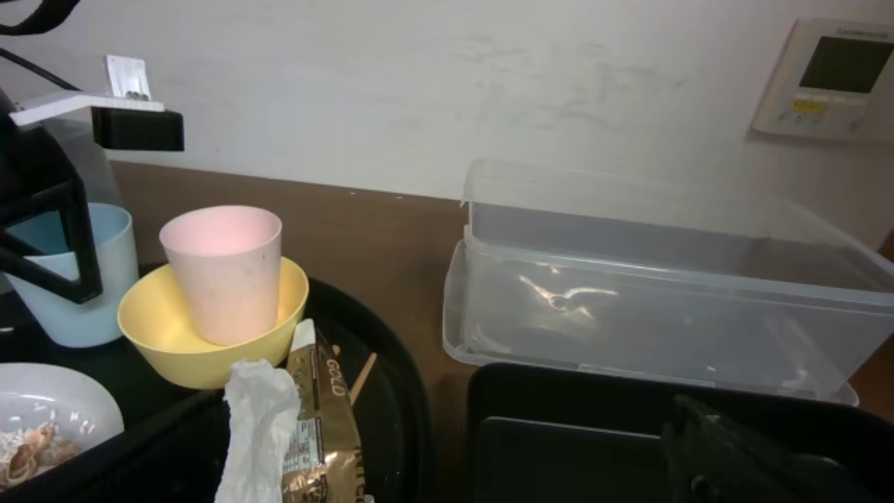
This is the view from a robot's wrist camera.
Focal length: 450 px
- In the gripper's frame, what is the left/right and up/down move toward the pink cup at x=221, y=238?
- Left 16.4 cm, then down 5.9 cm
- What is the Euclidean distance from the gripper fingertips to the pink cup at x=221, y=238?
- About 29.1 cm
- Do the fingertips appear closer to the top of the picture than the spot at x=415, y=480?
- Yes
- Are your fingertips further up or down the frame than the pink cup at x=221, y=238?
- Down
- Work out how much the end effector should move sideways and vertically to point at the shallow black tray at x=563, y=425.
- Right 8.0 cm, then down 16.3 cm
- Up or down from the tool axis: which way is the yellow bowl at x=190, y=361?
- Down
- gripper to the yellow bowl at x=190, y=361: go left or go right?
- Left
